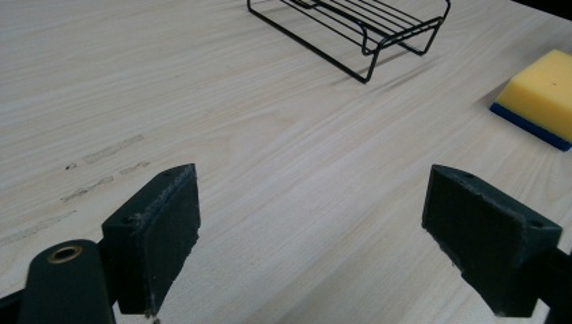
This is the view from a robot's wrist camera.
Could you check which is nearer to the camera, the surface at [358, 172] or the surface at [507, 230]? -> the surface at [507, 230]
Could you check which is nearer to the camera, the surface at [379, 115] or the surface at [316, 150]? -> the surface at [316, 150]
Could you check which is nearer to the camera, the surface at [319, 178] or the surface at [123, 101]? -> the surface at [319, 178]
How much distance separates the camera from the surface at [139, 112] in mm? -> ~231 millimeters
